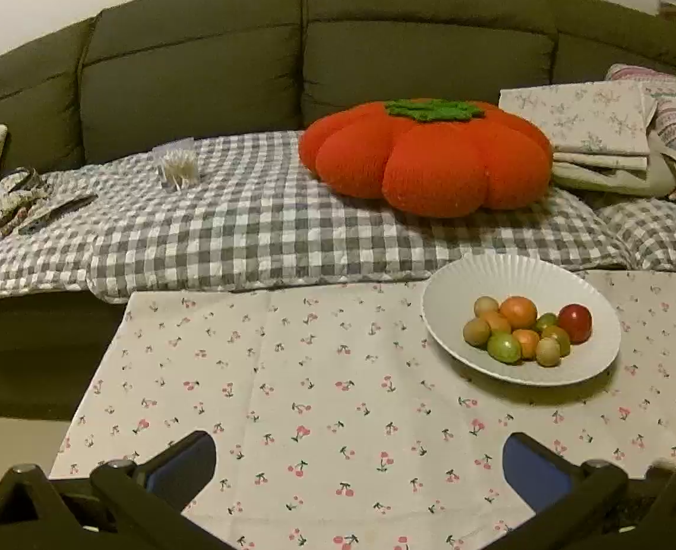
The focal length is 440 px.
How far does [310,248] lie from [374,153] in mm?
141

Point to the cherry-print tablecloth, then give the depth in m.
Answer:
(316, 396), 0.398 m

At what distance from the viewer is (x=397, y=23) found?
0.91 metres

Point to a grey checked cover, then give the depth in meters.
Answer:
[256, 223], 0.562 meters

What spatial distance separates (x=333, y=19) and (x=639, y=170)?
2.430ft

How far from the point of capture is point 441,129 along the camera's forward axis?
0.55 m

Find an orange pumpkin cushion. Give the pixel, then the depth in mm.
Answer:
(424, 157), 513 mm

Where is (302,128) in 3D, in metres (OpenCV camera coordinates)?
(-0.087, -0.353, 1.020)

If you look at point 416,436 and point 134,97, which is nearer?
point 416,436

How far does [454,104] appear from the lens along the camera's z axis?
637 millimetres

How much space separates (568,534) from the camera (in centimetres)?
6.0

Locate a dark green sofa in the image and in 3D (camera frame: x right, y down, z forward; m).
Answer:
[199,68], at (-0.328, -0.496, 0.932)

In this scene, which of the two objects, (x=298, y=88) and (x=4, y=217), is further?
(x=298, y=88)

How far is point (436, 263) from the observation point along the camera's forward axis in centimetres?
53.3

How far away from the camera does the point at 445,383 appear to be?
0.40 metres

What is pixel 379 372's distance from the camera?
41.4 centimetres

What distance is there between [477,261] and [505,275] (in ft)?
0.12

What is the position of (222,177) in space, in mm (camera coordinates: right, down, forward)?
(-193, -166, 714)

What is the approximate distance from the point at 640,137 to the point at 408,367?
598 mm

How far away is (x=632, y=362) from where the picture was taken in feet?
1.30

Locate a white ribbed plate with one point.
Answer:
(590, 301)

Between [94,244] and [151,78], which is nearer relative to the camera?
[94,244]
